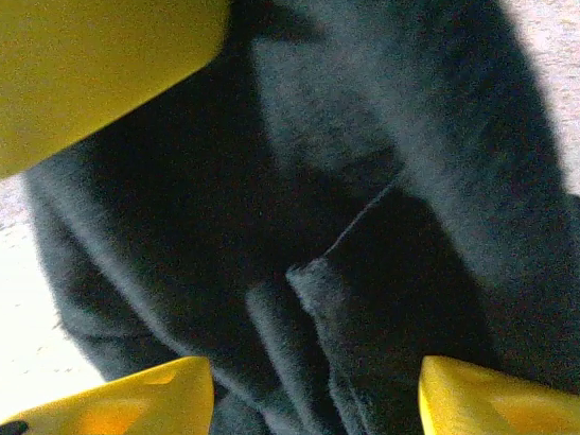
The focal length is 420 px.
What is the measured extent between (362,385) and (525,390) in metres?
0.042

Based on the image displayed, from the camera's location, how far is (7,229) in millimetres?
296

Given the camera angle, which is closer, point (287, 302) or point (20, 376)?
point (287, 302)

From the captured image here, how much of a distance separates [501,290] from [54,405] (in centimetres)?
8.2

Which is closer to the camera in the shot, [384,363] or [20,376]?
[384,363]

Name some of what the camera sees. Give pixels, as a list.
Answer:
- black t-shirt (392, 231)

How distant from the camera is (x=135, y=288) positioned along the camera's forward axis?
10.2 centimetres

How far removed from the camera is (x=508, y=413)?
0.224ft

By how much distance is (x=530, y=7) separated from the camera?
0.320m

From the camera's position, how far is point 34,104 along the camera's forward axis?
47 millimetres

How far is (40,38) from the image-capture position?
0.044 metres

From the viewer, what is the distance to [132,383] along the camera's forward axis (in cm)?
7.8

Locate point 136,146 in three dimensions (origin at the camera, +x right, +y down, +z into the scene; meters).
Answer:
(-0.033, -0.015, 0.090)

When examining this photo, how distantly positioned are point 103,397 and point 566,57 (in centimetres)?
36.5

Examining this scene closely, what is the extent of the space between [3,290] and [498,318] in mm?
308

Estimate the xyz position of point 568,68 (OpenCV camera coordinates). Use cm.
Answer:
(20.7, -11.1, 29.8)

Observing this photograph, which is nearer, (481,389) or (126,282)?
(481,389)

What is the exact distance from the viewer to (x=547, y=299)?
0.073m
